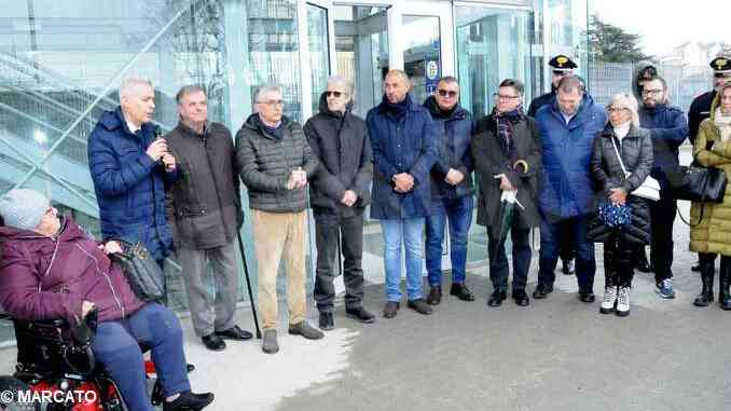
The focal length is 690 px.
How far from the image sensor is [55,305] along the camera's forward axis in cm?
296

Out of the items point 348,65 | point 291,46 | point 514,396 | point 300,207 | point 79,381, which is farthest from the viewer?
point 348,65

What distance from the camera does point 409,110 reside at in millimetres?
5047

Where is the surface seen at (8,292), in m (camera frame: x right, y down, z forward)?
(-1.54, 0.38, 2.96)

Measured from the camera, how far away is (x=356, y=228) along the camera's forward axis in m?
4.98

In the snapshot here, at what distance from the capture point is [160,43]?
5.14m

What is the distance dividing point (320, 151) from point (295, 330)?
1.26 m

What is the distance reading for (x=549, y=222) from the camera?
5.29 meters

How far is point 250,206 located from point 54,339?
178cm

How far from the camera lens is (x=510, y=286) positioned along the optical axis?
19.4 feet

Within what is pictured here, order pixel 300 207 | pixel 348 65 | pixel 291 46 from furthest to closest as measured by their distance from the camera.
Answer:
1. pixel 348 65
2. pixel 291 46
3. pixel 300 207

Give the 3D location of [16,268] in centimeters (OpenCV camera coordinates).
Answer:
(-151, 27, 299)

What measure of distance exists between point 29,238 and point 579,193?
3706mm

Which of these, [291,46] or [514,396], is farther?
[291,46]

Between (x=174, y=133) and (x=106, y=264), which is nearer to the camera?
(x=106, y=264)

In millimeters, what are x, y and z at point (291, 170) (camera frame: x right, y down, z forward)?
(-477, -223, 4445)

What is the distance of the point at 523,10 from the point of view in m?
6.82

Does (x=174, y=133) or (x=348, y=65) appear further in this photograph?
(x=348, y=65)

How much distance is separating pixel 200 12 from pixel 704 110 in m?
4.08

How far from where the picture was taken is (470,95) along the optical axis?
6691 mm

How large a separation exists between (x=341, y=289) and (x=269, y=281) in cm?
139

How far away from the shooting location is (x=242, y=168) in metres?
4.35

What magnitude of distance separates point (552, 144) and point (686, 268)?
222cm
